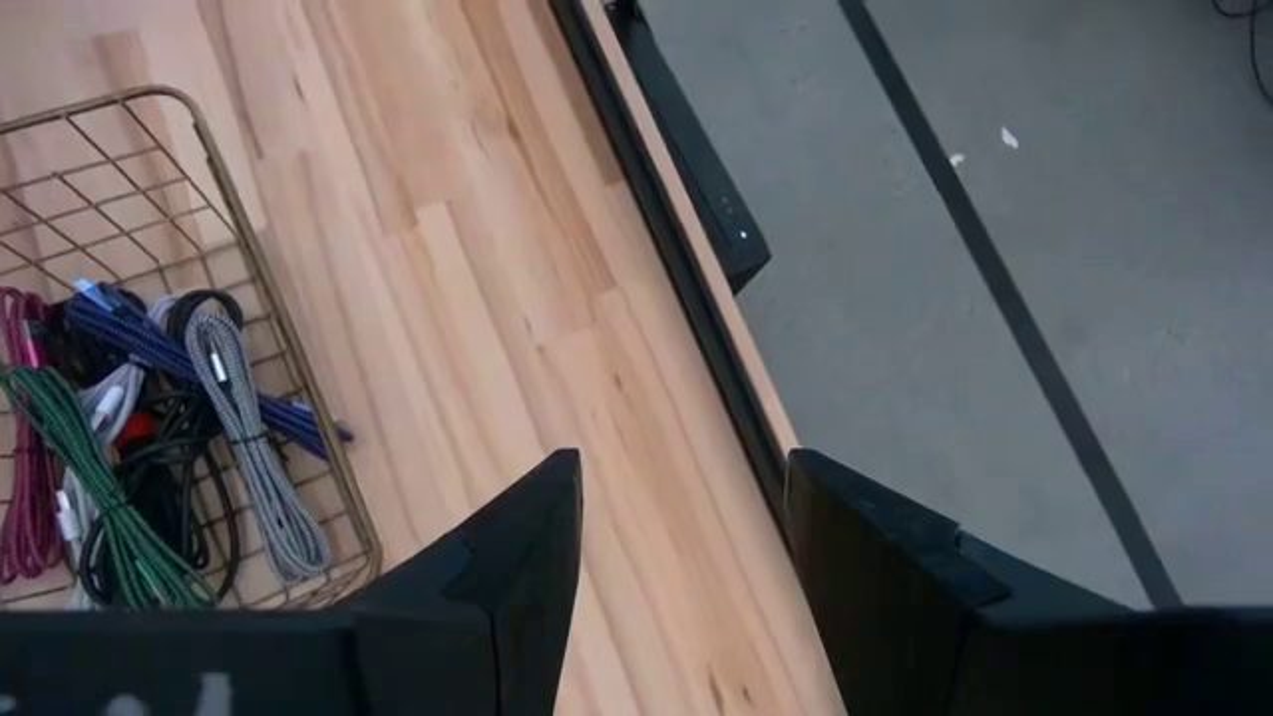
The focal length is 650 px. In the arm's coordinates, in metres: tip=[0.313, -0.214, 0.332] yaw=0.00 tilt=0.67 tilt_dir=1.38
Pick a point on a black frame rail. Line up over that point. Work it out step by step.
Black frame rail: at (667, 241)
Going straight down, the gripper lands at: (572, 536)
Offset right in the picture ~ 0.062 m
Offset up in the picture ~ 0.210 m
Picture right, in the arm's axes = (cos(yaw), sin(yaw)) = (cos(0.00), sin(0.00)) = (1.000, 0.000)
Picture up, in the arm's axes = (-sin(yaw), cos(yaw)) = (0.000, 1.000)
Move = offset right * picture right + offset up * picture up = 0.062 * (1.000, 0.000) + 0.210 * (0.000, 1.000) = (0.062, 0.210) m
Goal = tip + move = (0.313, -0.214) + (0.062, 0.210) = (0.375, -0.004) m
Distance to move = sqrt(0.062**2 + 0.210**2) = 0.219 m
Already lined up (within 0.02 m)? 0.219 >= 0.02, so no
